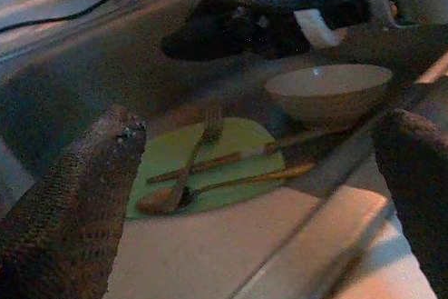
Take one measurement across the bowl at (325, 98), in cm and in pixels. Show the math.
True size ≈ 12.6 cm
Opposite edges: (279, 104), (385, 92)
Size in pixels = √((385 − 279)² + (104 − 92)²) = 107 px
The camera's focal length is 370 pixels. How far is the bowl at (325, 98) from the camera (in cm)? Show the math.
Depth = focal length × true size / size in pixels = 370 × 12.6 / 107 = 43.6 cm
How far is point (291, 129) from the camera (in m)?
0.469
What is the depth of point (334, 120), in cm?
44.1
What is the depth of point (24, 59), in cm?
39.7
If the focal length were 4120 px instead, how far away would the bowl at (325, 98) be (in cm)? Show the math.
Depth = focal length × true size / size in pixels = 4120 × 12.6 / 107 = 485.2 cm
